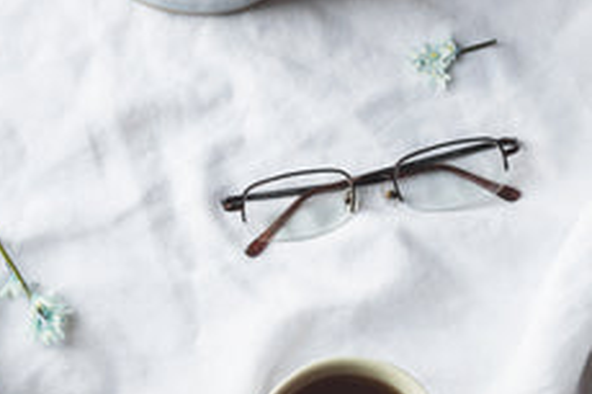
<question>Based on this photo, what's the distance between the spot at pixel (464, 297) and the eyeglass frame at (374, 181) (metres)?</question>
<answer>0.069 meters</answer>
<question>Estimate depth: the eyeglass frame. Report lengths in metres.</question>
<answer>1.003 meters</answer>
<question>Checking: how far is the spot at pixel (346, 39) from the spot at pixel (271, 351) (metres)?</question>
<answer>0.153 meters</answer>
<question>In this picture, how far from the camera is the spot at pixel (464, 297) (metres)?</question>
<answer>0.999 meters</answer>
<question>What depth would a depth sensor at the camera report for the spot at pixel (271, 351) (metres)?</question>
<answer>0.993 meters</answer>
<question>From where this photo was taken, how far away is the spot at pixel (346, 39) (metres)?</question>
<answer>1.007 meters</answer>
